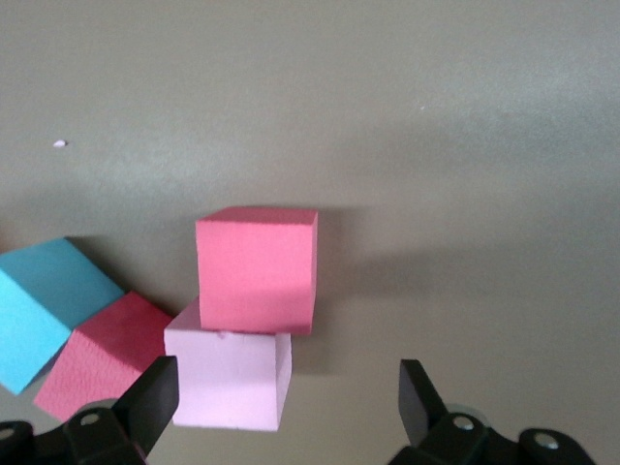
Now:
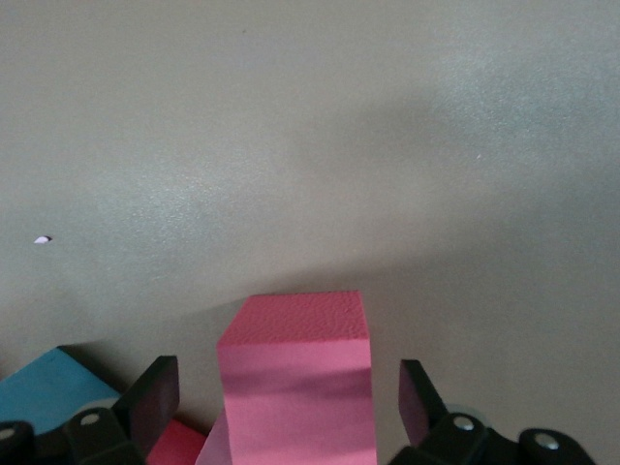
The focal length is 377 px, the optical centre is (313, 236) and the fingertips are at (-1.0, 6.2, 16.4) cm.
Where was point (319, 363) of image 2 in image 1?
[273, 242]
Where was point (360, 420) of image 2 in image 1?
[300, 299]
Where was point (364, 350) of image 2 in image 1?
[307, 233]
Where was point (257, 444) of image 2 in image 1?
[219, 303]
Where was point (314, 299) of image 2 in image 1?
[279, 210]
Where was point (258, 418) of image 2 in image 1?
[223, 284]
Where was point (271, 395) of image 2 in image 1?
[235, 266]
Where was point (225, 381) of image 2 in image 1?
[199, 251]
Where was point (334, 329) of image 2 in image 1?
[289, 221]
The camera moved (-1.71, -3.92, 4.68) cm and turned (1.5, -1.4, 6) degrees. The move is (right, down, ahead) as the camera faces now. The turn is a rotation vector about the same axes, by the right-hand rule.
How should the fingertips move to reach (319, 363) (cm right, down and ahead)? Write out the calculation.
In image 1: (273, 242)
Lens distortion: small
Corrected for the turn = (273, 242) rotated by (-1.5, 1.4, -6) degrees = (284, 255)
Disparity in y = 255 − 363 = -108 px
Pixels from centre = 255 − 236 = 19 px
Depth = (focal length × move down − pixels from centre × move ahead) / disparity = (377 × (-3.92) − 19 × 4.68) / (-108) = (-1477.84 − 88.92) / (-108) = -1566.76 / (-108) = 14.5 cm
Right of the camera = (x − centre x) × depth / focal length = (319 − 313) × 14.5 / 377 = 0.2 cm
Down from the camera = (y − centre y) × depth / focal length = (363 − 236) × 14.5 / 377 = 4.9 cm
From the fingertips = (right, down, depth) − fingertips = (0.2, 4.9, 14.5) − (-1.0, 6.2, 16.4) = (1.2, -1.3, -1.9) cm
Between the fingers? maybe
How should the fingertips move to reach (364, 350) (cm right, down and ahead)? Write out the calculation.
In image 1: (307, 233)
Lens distortion: small
Corrected for the turn = (307, 233) rotated by (-1.5, 1.4, -6) degrees = (316, 243)
Disparity in y = 243 − 350 = -107 px
Pixels from centre = 243 − 236 = 7 px
Depth = (focal length × move down − pixels from centre × move ahead) / disparity = (377 × (-3.92) − 7 × 4.68) / (-107) = (-1477.84 − 32.76) / (-107) = -1510.6 / (-107) = 14.1 cm
Right of the camera = (x − centre x) × depth / focal length = (364 − 313) × 14.1 / 377 = 1.9 cm
Down from the camera = (y − centre y) × depth / focal length = (350 − 236) × 14.1 / 377 = 4.3 cm
From the fingertips = (right, down, depth) − fingertips = (1.9, 4.3, 14.1) − (-1.0, 6.2, 16.4) = (2.9, -1.9, -2.3) cm
Between the fingers? no
